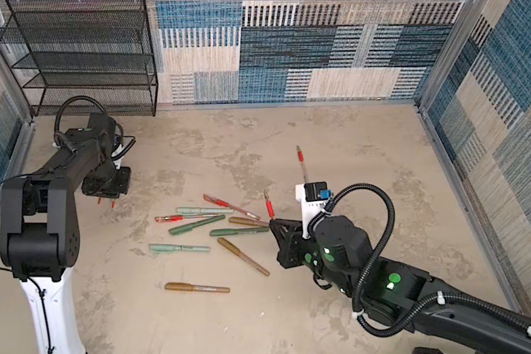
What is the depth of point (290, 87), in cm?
123.1
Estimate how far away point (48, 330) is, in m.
0.606
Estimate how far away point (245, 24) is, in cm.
106.0
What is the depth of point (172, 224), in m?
0.997
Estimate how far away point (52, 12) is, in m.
1.018
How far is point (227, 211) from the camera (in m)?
1.003
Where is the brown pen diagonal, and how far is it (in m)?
(239, 253), 0.928 m
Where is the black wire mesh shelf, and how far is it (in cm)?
(71, 53), 111.1 cm
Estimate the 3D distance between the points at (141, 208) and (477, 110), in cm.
86.6
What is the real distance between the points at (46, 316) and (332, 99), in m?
0.980
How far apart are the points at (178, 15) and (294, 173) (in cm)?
49.9
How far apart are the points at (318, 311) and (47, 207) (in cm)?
59.3
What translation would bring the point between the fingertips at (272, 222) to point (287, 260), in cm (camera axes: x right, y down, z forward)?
1.0, 4.5, -10.0
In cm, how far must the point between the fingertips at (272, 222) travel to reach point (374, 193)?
20.9
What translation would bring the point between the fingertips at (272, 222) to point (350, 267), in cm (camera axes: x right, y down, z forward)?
8.2, 2.7, -19.9
